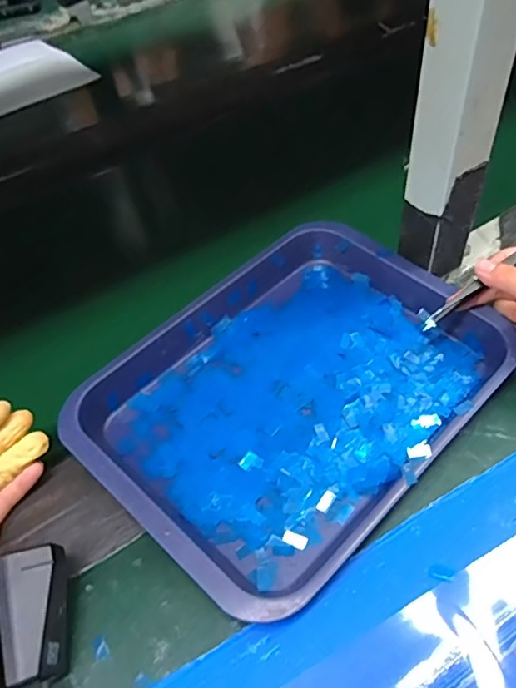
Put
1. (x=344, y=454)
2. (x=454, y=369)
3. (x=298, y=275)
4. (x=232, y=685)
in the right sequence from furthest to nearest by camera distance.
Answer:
1. (x=298, y=275)
2. (x=454, y=369)
3. (x=344, y=454)
4. (x=232, y=685)

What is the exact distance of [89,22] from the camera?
1009 millimetres

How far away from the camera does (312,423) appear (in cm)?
37.1

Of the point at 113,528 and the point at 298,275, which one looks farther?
the point at 298,275

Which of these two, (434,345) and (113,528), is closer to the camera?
(113,528)

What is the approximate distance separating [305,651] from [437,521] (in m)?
0.112

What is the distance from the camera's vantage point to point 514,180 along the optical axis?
867 mm

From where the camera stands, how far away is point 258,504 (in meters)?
0.336

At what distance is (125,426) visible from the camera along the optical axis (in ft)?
1.278

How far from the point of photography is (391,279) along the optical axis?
435 millimetres

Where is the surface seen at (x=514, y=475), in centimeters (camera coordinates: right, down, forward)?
(17.0, 8.8, 32.8)

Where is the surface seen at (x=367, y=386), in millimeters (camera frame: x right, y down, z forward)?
(81, 33, 384)

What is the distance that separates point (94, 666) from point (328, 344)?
262 mm

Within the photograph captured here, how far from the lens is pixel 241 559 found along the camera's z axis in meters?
0.317

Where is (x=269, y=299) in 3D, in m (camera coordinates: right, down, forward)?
(0.011, -0.035, 0.457)

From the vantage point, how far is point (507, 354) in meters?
0.367

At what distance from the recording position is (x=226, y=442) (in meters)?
0.367

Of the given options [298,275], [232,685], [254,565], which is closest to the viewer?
[232,685]

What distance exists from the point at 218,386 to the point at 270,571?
144 mm

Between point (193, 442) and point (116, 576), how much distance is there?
9.9cm

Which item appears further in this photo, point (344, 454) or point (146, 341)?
point (146, 341)

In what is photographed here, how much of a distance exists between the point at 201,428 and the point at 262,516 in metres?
0.080

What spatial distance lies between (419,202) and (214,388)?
21.0 cm
